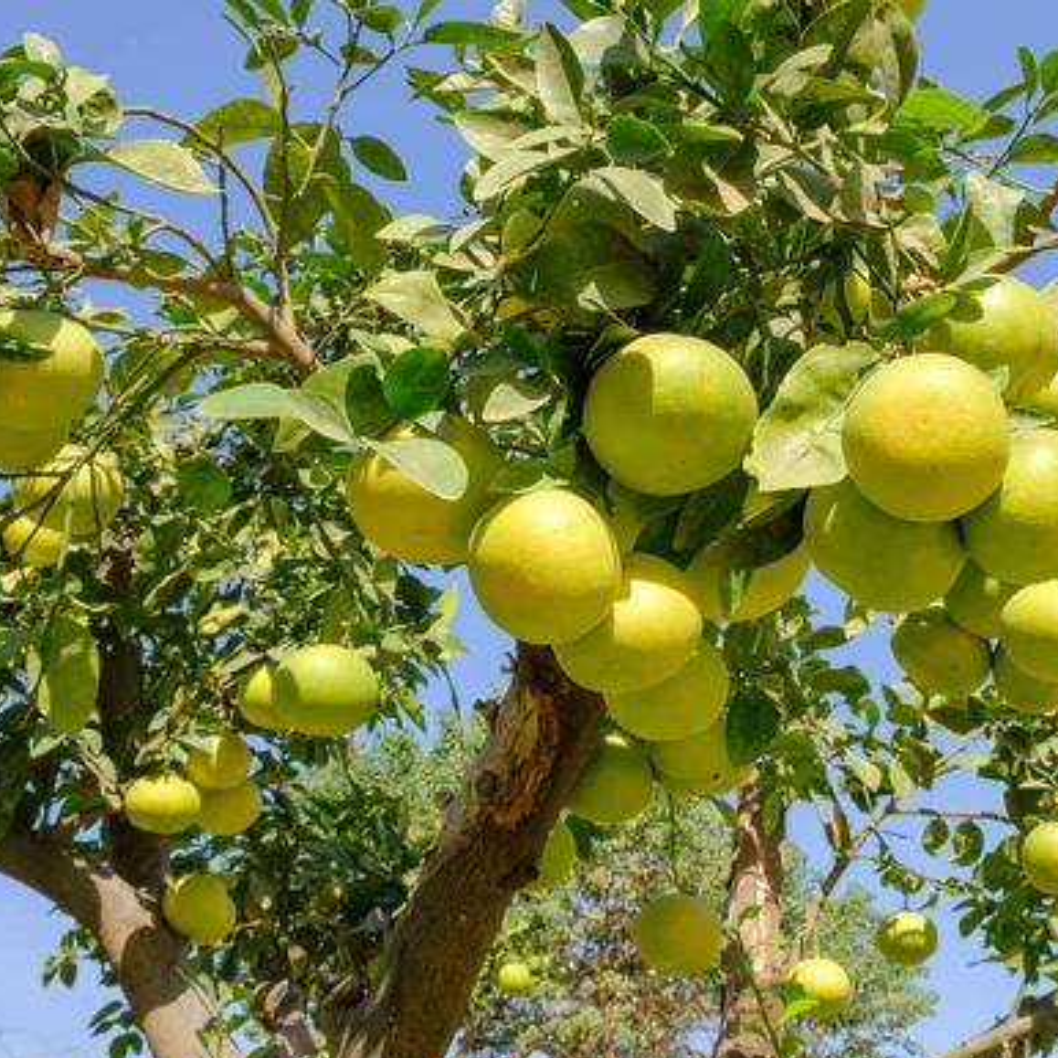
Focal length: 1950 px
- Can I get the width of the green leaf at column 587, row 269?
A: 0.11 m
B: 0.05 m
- B: 0.05 m
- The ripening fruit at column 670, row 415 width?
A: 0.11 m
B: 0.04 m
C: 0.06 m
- A: 0.11 m
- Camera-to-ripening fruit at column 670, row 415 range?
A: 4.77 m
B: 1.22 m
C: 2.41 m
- B: 1.22 m
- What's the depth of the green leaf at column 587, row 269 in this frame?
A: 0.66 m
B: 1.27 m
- B: 1.27 m
